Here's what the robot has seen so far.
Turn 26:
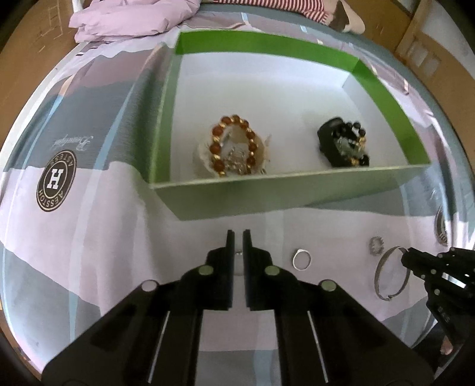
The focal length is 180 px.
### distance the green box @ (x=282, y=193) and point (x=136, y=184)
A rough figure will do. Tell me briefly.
approx 11cm

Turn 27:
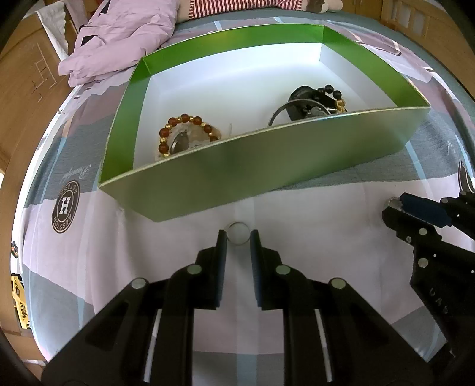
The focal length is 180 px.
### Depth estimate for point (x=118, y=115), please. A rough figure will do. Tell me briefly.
Around 12cm.

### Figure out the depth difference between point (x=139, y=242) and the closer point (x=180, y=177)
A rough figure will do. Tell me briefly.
The gap is 4cm.

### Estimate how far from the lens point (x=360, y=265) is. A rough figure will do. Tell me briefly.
Around 11cm.

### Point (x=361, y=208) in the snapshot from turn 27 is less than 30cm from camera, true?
Yes

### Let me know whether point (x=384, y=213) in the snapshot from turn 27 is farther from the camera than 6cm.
Yes

